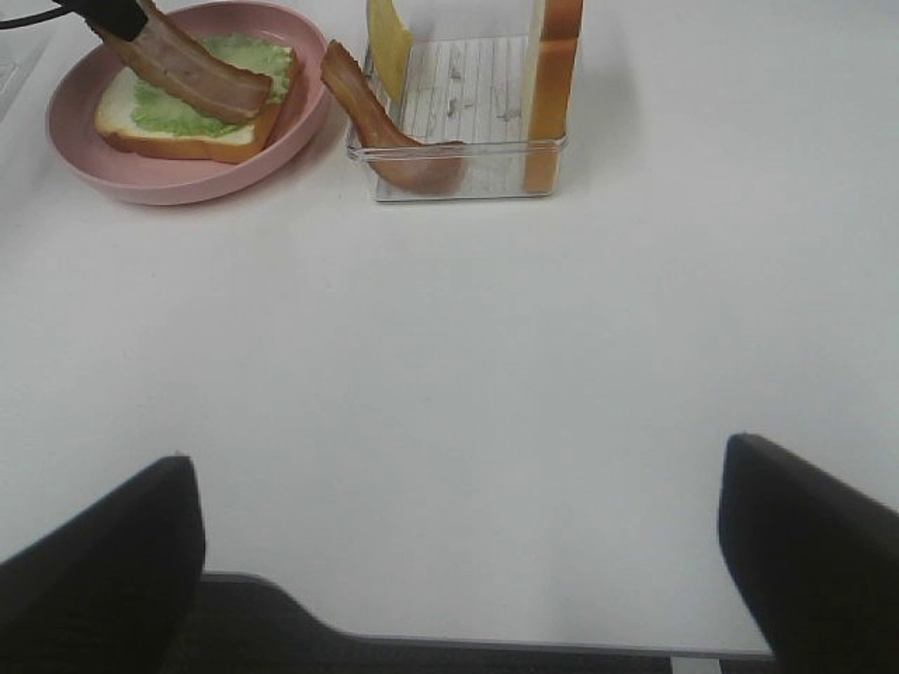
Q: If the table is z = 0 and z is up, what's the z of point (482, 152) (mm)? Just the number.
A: 44
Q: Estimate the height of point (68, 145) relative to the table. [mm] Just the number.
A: 20
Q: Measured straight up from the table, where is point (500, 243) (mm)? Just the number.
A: 0
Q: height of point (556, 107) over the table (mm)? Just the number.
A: 69
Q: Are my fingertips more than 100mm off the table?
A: Yes.
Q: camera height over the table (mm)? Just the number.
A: 330
